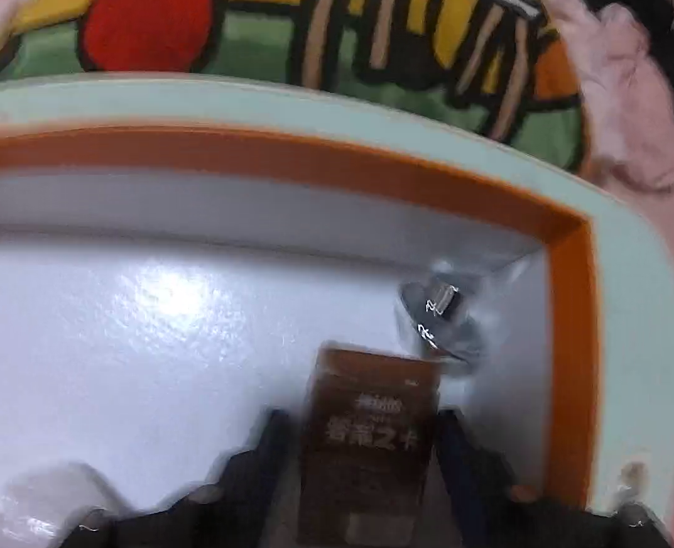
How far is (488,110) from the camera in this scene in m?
0.16

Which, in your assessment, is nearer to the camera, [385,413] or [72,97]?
[385,413]

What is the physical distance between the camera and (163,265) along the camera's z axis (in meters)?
0.13

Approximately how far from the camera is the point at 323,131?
0.501 ft

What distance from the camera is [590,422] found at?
0.272ft

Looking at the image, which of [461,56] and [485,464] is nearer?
[485,464]

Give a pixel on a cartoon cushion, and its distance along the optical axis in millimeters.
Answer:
[298, 12], 138 millimeters

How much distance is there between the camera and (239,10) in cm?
13.6

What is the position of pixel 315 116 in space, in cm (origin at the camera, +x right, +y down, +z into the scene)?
(-1.0, -6.7, 15.4)

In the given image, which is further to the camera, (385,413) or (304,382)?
(304,382)

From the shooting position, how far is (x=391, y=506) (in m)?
0.10

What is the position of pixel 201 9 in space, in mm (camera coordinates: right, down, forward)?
(-61, -119, 135)

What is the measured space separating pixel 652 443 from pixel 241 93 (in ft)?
0.90

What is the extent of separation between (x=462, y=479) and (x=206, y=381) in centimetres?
8.7

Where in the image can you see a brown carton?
(367, 445)

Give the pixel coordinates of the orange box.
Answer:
[247, 156]

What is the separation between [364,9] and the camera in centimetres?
13.9

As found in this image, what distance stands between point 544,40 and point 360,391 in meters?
0.19

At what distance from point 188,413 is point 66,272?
73 mm

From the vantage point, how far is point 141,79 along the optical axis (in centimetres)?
14.7
